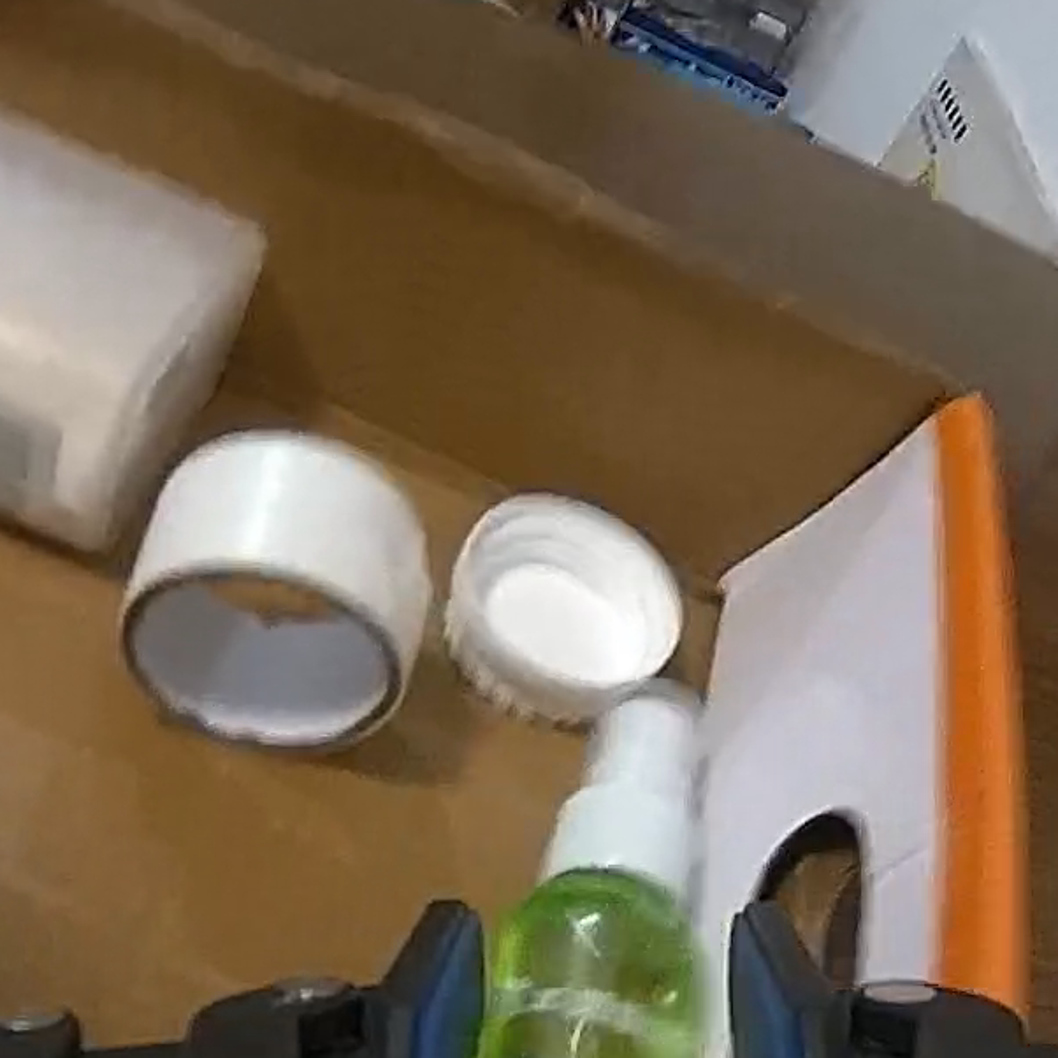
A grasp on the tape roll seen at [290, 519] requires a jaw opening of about 1.7 inches.
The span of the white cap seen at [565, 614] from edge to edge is 1.6 inches.
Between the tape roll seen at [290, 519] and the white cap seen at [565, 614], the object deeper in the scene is the white cap.
